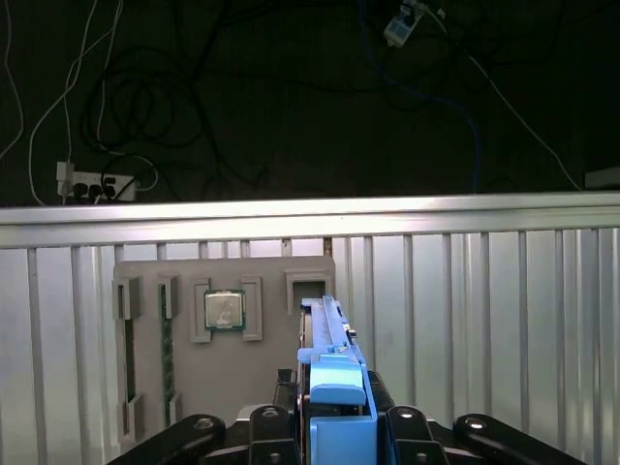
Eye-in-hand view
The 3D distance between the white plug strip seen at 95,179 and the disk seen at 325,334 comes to 46.6 in.
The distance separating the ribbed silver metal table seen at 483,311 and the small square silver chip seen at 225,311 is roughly 10.1 in.
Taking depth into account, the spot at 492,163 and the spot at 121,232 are 47.5 in apart.
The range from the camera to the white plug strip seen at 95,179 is 44.9 in.
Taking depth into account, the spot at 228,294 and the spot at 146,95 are 41.1 in apart.
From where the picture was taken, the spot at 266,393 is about 14.3 in away.
